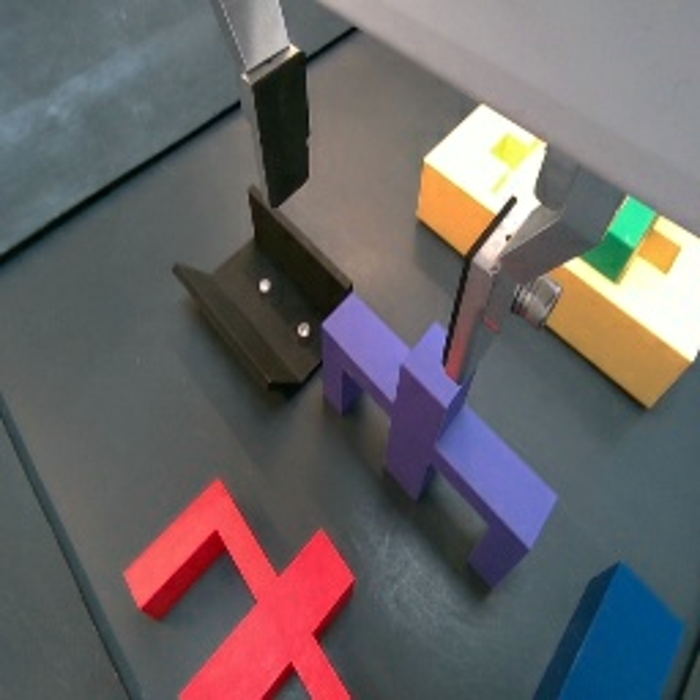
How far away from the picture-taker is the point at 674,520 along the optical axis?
0.291m

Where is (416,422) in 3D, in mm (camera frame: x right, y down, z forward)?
(43, 31, 243)

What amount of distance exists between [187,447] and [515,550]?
227 mm

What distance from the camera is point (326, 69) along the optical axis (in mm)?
537

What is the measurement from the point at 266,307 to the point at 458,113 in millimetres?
300

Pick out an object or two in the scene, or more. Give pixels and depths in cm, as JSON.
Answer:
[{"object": "fixture", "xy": [261, 302], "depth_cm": 36.7}, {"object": "purple block", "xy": [425, 411], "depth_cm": 23.2}]

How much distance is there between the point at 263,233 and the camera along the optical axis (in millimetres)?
376

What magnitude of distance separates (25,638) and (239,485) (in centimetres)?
13.1

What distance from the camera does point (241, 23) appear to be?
0.133 metres

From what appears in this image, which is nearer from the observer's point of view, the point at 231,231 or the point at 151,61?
the point at 231,231

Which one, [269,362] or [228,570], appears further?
[269,362]

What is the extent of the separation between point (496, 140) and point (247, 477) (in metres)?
0.308

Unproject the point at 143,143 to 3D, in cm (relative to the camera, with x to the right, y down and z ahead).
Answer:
(-21.1, -16.4, 44.9)

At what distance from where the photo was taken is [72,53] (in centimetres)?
41.4

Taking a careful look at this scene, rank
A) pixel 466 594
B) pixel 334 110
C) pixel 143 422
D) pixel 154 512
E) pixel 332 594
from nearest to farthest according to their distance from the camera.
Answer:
pixel 332 594
pixel 466 594
pixel 154 512
pixel 143 422
pixel 334 110

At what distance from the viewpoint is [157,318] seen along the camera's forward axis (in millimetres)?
366

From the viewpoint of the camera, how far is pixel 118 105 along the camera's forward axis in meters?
0.436

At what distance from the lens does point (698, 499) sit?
0.298 meters
